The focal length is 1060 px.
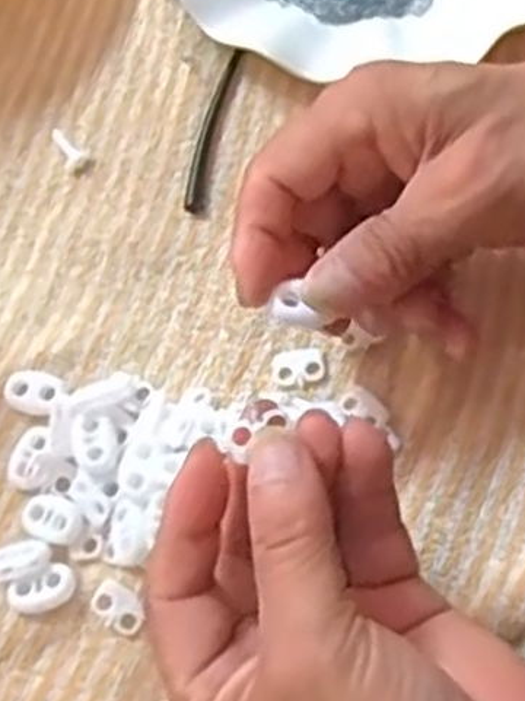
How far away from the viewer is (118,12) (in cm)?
45.6

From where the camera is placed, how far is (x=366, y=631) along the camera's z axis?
0.267m

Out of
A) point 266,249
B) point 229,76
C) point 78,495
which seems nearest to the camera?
point 266,249

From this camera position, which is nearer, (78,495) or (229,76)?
(78,495)

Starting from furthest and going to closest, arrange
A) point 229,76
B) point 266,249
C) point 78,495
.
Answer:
1. point 229,76
2. point 78,495
3. point 266,249

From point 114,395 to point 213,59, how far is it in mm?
147

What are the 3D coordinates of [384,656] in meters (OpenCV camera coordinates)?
(0.030, 0.074, 0.262)

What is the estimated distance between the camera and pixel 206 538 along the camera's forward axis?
0.972ft

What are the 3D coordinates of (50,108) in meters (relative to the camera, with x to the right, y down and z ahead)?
(-0.087, -0.100, 0.444)

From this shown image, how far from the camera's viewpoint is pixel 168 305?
40.4 centimetres

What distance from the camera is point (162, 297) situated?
0.406m

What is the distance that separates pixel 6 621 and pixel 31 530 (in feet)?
0.100

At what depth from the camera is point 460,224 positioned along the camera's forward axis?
1.007 ft

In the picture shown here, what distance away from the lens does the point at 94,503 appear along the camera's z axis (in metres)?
0.375

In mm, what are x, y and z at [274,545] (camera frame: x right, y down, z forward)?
(4, 49, 275)

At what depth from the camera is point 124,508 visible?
1.212ft

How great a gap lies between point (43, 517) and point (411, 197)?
16.8 centimetres

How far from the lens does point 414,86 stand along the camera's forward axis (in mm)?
310

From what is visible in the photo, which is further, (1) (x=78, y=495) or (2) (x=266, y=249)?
(1) (x=78, y=495)

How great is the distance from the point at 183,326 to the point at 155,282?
0.021m

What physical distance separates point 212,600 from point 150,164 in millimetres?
191

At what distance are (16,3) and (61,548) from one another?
0.239 m
